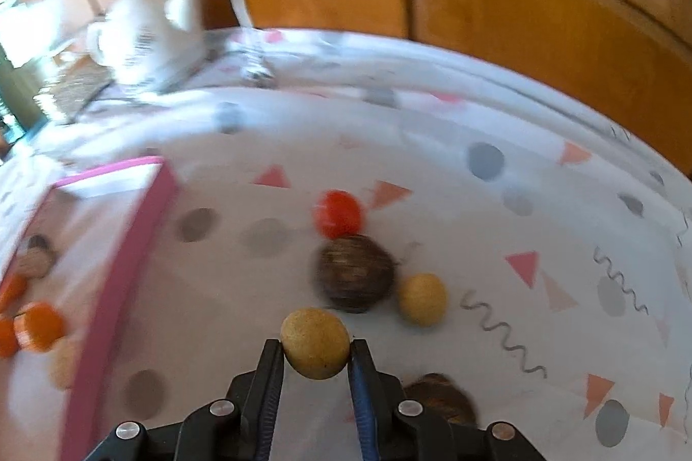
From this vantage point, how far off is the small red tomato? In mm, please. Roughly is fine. about 179 millimetres
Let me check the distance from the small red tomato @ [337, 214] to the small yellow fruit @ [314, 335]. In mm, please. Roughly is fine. about 89 millimetres
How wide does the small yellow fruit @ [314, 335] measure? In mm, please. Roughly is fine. about 25 millimetres
